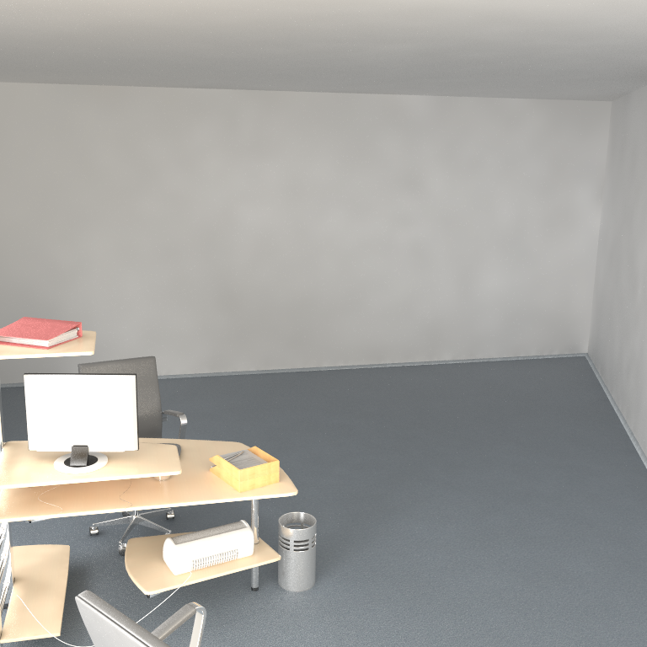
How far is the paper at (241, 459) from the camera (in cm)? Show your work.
Endpoints: (221, 456), (266, 462)
Real size: about 22.8 cm
Size in pixels = sqrt((266 - 221)^2 + (462 - 456)^2) = 45 px
Focal length: about 750 px
Depth = focal length * real size / size in pixels = 750 * 22.8 / 45 = 380.0 cm
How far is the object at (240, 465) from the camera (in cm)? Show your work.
Endpoints: (218, 469), (276, 458)
Real size: about 29.6 cm
Size in pixels = sqrt((276 - 218)^2 + (469 - 458)^2) = 59 px
Depth = focal length * real size / size in pixels = 750 * 29.6 / 59 = 376.3 cm
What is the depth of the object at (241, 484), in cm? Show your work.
Endpoints: (210, 471), (279, 479)
Real size: about 34.8 cm
Size in pixels = sqrt((279 - 210)^2 + (479 - 471)^2) = 69 px
Depth = focal length * real size / size in pixels = 750 * 34.8 / 69 = 378.3 cm
